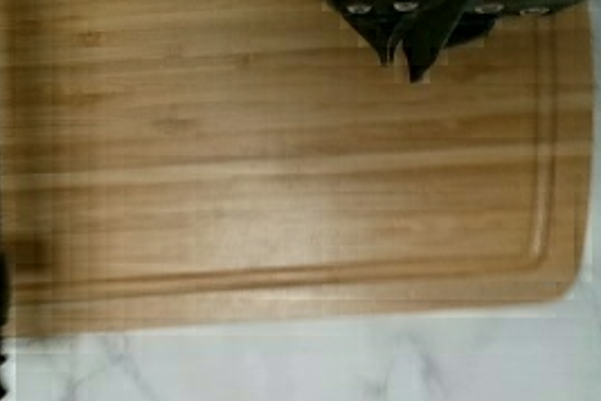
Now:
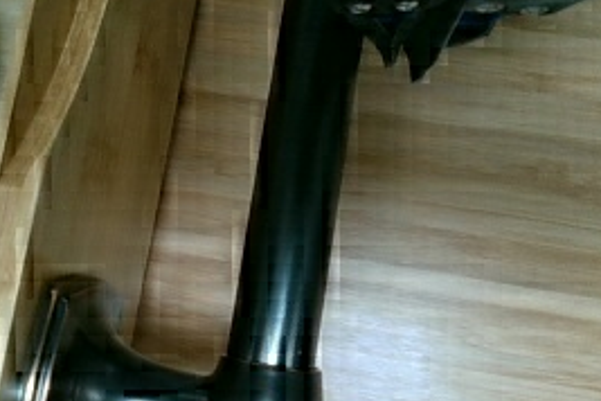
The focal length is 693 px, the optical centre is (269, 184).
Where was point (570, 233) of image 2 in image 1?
[73, 130]
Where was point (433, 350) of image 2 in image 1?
out of view
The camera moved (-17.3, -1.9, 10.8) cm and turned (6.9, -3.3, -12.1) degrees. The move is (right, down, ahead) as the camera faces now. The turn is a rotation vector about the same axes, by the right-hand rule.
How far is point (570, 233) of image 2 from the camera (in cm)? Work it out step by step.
In image 1: (73, 130)
Lens distortion: small
With the camera's turn undone = (73, 130) rotated by (-6.9, 3.3, 12.1) degrees = (123, 178)
Parallax in x = 123 - 570 = -447 px
Pixels from centre = 123 - 269 = -146 px
Depth = (focal length * move right - pixels from centre * move ahead) / parallax = (693 * (-17.3) - (-146) * 10.8) / (-447) = (-11988.9 - (-1576.8)) / (-447) = -10412.1 / (-447) = 23.3 cm
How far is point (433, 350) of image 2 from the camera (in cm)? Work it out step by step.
In image 1: out of view, so can't triangulate
Estimated depth ≈ 23.3 cm
